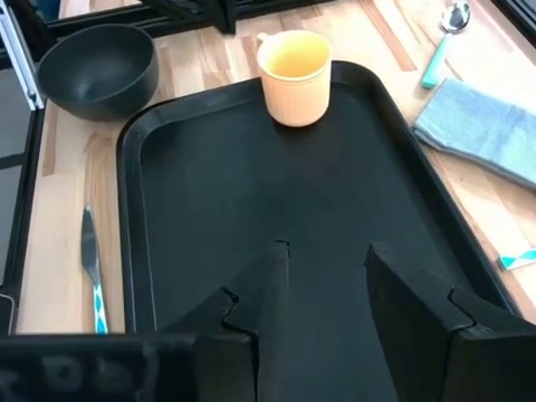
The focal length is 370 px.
Planning a pinch grasp: is the orange cup at x=294, y=50 narrower than the 18 centimetres finger gap?
(1) No (2) Yes
Answer: 2
depth from camera for the orange cup at x=294, y=50
(1) 27.2 centimetres (2) 124.7 centimetres (3) 75.0 centimetres (4) 45.2 centimetres
Answer: 4
Figure out the length of the orange cup at x=294, y=50.
(1) 33.1 centimetres (2) 6.8 centimetres (3) 19.5 centimetres (4) 11.5 centimetres
Answer: 4
